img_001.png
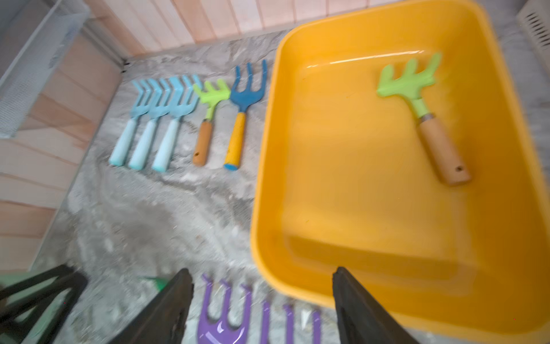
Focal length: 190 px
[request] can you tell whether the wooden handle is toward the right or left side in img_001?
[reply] right
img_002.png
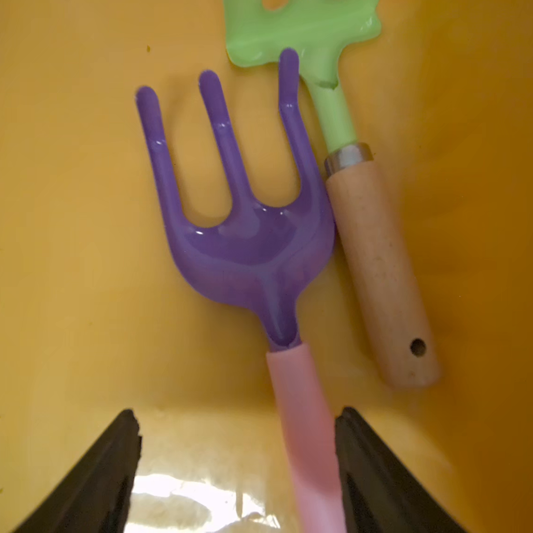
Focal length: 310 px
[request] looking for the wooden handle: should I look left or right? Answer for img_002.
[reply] right
